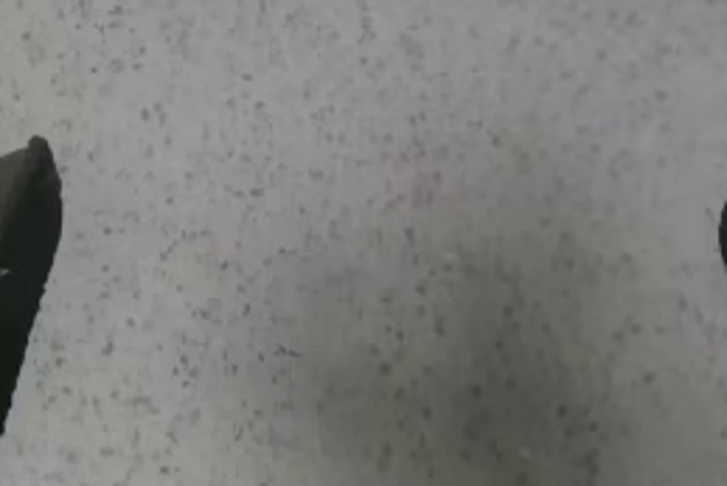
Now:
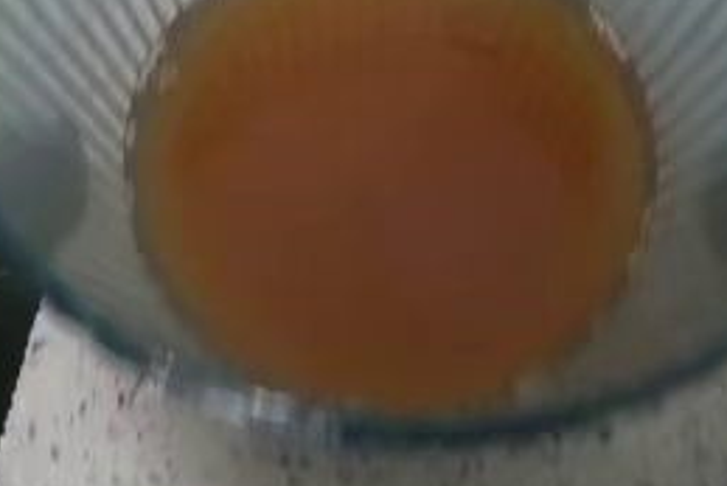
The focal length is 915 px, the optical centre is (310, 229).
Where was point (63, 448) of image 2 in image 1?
out of view
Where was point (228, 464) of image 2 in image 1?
out of view
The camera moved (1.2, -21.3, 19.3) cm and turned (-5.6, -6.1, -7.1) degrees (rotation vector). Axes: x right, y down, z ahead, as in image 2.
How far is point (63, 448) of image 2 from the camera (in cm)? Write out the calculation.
Same point in image 1: out of view, so can't triangulate
Depth by eye ~ 17.0 cm
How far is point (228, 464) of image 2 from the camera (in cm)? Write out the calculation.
Same point in image 1: out of view, so can't triangulate
Depth by eye ~ 16.8 cm
